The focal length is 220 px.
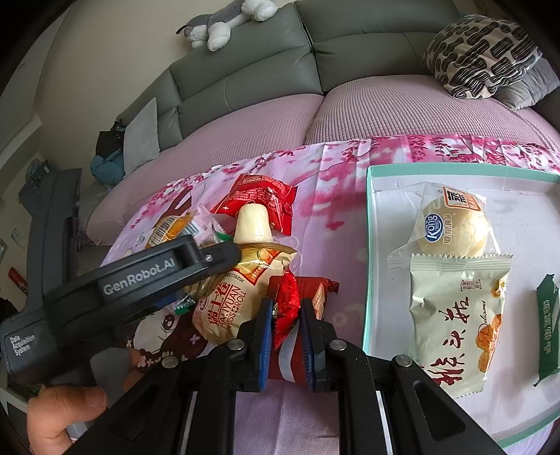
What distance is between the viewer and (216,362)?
0.067 metres

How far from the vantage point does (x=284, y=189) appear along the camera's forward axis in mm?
220

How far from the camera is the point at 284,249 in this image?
173mm

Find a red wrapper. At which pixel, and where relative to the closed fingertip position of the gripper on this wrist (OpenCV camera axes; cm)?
(287, 305), offset (0.1, -0.5, -1.4)

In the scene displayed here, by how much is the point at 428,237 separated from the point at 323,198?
139mm

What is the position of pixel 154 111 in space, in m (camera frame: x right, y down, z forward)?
(-0.759, -0.796, 0.905)

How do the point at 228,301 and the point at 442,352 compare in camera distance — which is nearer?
the point at 442,352

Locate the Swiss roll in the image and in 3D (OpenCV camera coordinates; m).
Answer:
[231,305], at (-0.036, 0.040, 0.141)

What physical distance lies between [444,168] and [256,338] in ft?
0.695

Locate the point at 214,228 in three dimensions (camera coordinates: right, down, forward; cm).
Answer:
(-6.7, -1.8, 19.8)

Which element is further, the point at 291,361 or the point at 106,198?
the point at 106,198

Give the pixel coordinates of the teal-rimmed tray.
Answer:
[368, 245]

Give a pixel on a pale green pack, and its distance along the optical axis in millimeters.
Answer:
[459,315], 76 millimeters

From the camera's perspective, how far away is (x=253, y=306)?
14.8cm

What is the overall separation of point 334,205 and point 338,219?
0.022 m

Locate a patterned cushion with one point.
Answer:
[483, 56]

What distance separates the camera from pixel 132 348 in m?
0.192

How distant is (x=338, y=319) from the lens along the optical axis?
0.140m

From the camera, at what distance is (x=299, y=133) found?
455 millimetres

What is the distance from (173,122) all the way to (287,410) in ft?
4.334

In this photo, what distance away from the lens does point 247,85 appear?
2.382ft

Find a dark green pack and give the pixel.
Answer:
(546, 329)

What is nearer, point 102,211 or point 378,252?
point 378,252
